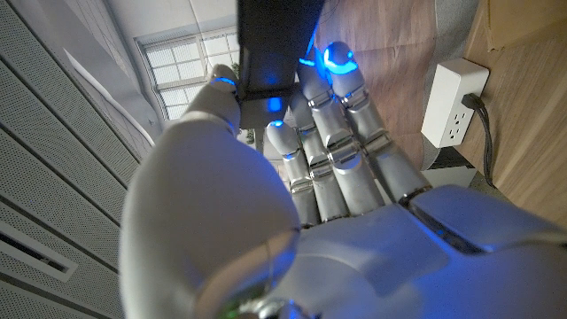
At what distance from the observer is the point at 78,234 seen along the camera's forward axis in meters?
1.04

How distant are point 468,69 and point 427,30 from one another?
4.12 inches

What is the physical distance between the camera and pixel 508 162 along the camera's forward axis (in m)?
0.31

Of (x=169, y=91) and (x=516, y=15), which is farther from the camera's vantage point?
(x=169, y=91)

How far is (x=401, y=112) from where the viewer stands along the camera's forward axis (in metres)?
0.51

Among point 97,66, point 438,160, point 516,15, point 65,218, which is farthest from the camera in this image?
point 65,218

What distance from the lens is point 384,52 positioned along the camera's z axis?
0.41 meters

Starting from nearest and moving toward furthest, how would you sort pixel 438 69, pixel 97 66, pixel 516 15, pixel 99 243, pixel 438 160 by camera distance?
pixel 516 15, pixel 438 69, pixel 97 66, pixel 438 160, pixel 99 243

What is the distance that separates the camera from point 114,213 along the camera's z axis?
122.1 centimetres

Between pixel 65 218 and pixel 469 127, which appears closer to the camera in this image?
pixel 469 127

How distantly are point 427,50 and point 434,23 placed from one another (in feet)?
0.14

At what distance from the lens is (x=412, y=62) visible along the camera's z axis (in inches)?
16.26

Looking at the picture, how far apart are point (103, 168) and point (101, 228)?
0.32 meters

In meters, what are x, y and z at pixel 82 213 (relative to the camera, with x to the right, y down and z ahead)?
(-1.097, 0.219, 1.069)

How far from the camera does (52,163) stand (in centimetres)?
96.1

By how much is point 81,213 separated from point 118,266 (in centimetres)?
37.4

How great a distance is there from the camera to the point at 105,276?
114.4 centimetres

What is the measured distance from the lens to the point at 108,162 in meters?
1.21

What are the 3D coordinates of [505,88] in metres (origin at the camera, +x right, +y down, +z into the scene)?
(0.338, -0.114, 0.301)

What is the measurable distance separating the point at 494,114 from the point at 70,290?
1.69 m

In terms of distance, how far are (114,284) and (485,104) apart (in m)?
1.77

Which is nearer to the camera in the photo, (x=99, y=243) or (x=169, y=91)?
(x=169, y=91)

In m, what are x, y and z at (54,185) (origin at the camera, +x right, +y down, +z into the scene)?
(-1.127, 0.074, 0.963)
